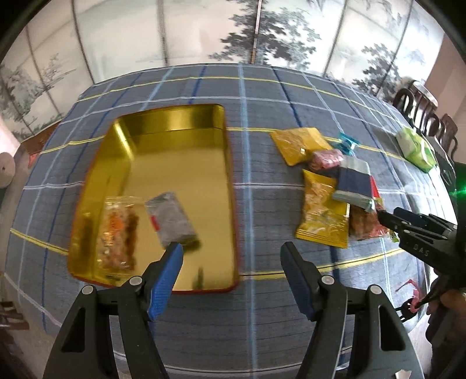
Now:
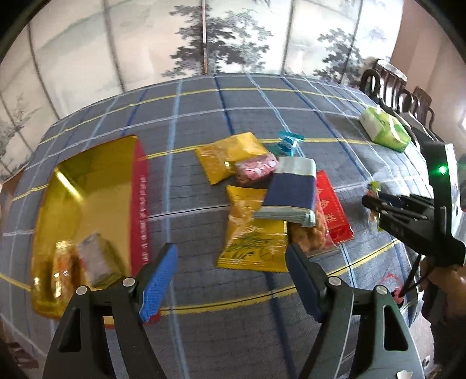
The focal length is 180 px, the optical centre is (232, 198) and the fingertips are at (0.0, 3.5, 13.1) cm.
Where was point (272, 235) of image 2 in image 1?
[339, 216]
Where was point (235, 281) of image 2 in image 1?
[307, 252]
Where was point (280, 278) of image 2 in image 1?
[340, 253]
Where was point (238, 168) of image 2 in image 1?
[316, 156]
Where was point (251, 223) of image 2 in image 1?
[324, 203]
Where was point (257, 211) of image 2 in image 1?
[335, 193]
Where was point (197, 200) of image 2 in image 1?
[276, 177]
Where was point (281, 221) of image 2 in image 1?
[345, 206]
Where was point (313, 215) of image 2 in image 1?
[373, 203]
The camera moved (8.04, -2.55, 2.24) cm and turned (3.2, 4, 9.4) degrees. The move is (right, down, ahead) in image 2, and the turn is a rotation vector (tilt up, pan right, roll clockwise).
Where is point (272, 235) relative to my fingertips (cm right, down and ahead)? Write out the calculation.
Match in image 1: (339, 216)
Lens distortion: too large to triangulate
Depth by eye ~ 17.9 cm
Right of the camera ~ 4.2 cm
Down from the camera ~ 3.8 cm
Offset = (right, down, depth) - fingertips = (4.2, 3.8, 17.9) - (0.0, 3.5, 13.1) = (4.2, 0.3, 4.8) cm
Would the fingertips close on that exact spot? no
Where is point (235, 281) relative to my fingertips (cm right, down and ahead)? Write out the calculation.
Match in image 1: (307, 252)
Lens distortion: too large to triangulate
Depth by eye ~ 16.6 cm
Right of the camera ~ 0.3 cm
Down from the camera ~ 8.3 cm
Offset = (right, down, depth) - fingertips = (0.3, 8.3, 16.6) - (0.0, 3.5, 13.1) = (0.3, 4.8, 3.5) cm
Would the fingertips close on that exact spot? no
